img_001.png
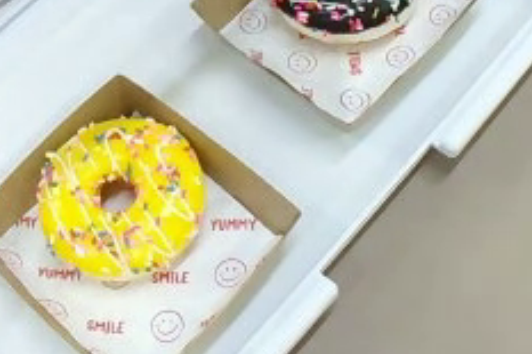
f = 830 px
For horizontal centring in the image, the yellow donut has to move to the right.
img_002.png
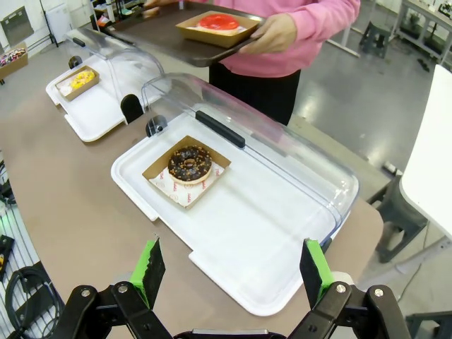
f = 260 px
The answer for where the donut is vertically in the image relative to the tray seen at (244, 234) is up.
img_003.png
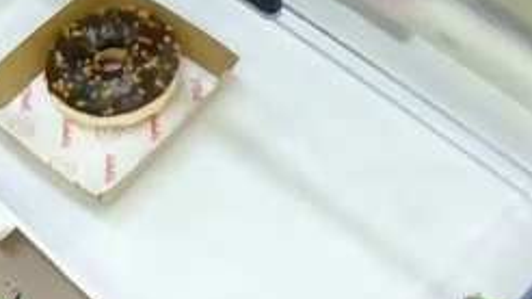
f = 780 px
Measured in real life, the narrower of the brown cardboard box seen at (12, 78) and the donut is the donut.
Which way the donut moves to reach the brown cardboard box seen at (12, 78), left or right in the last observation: left.
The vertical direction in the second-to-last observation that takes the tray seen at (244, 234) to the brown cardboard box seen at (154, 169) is up.
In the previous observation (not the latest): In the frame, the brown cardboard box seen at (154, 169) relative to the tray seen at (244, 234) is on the left.
